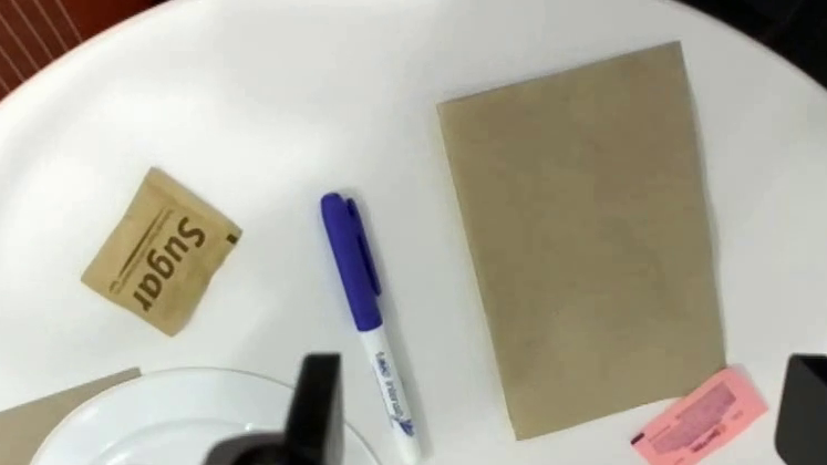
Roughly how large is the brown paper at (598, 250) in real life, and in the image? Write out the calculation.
Physical size ~ 16.2 cm
Endpoints: (557, 74), (636, 406)
Size in pixels = sqrt((636 - 557)**2 + (406 - 74)**2) = 341 px
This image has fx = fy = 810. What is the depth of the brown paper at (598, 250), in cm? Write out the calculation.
Distance = focal length * physical size / size in pixels = 810 * 16.2 / 341 = 38.5 cm
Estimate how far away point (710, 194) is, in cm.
36.4
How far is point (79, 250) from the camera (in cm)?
36.4
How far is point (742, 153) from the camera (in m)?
0.359
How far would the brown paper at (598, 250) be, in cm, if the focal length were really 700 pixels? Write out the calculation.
Distance = focal length * physical size / size in pixels = 700 * 16.2 / 341 = 33.3 cm
